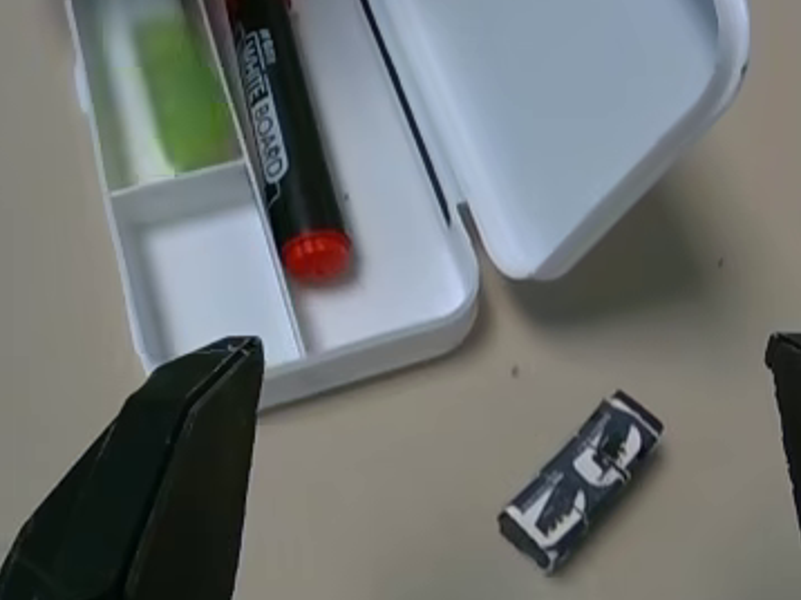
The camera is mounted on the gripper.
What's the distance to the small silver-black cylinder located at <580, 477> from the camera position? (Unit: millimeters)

Around 201 mm

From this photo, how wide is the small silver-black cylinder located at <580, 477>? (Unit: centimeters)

Around 1.6 cm

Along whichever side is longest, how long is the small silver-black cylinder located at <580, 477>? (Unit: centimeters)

Around 4.4 cm

